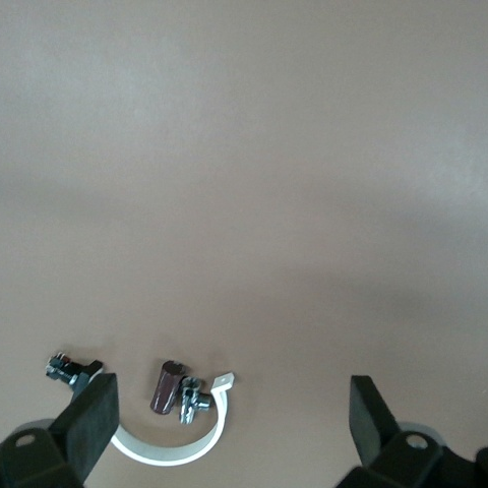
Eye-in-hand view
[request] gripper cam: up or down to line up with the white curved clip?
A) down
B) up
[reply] A
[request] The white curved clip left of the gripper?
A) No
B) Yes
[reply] B
